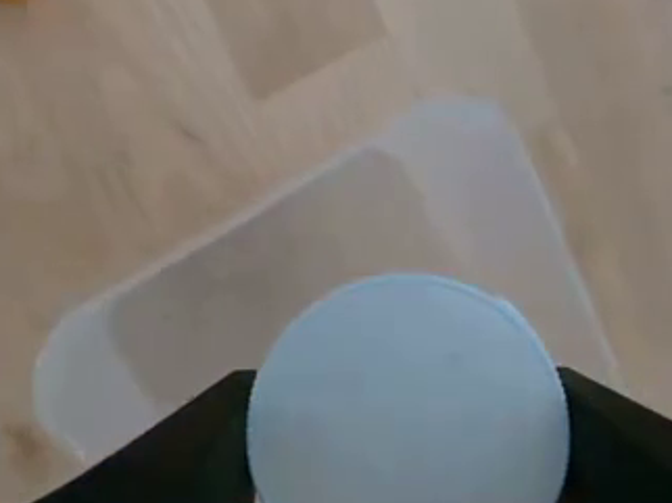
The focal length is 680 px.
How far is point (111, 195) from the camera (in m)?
0.203
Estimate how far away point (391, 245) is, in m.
0.228
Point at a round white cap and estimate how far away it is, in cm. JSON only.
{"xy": [408, 412], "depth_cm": 9.0}
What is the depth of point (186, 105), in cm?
20.4
